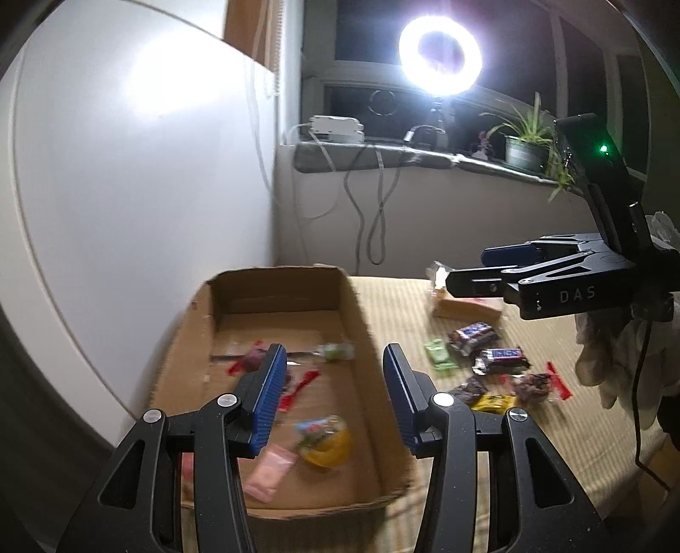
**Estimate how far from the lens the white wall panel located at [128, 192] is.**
6.5 inches

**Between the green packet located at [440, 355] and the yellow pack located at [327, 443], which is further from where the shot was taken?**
The green packet

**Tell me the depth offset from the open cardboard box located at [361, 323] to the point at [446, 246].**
18.6 inches

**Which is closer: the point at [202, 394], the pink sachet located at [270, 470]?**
The pink sachet located at [270, 470]

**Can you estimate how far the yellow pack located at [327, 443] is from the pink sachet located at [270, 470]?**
2.0 inches

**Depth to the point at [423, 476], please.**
6.3 inches

